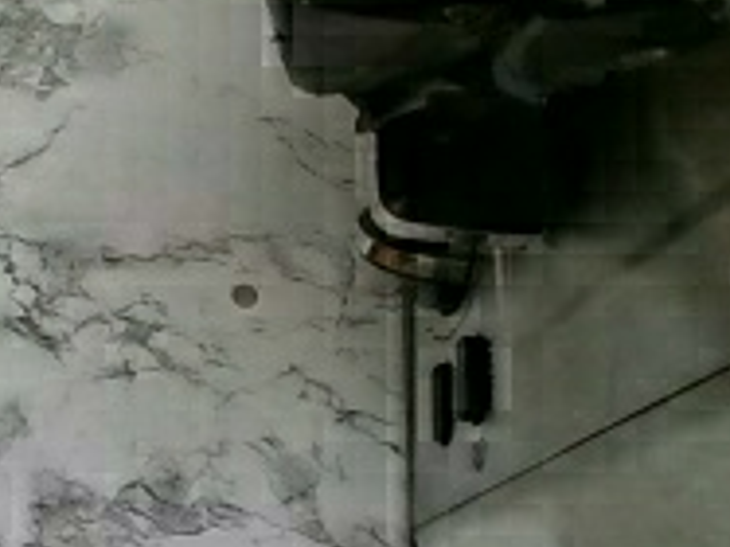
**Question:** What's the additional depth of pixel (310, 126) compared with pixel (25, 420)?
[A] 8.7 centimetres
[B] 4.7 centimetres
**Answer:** B

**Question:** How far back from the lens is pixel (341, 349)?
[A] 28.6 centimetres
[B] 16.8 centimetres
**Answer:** A

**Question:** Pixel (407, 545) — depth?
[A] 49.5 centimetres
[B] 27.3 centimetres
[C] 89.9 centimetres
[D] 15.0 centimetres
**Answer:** B

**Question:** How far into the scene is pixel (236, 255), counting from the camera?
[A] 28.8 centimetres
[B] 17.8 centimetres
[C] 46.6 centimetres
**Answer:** A

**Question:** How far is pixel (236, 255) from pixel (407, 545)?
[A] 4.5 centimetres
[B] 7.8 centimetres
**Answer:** B

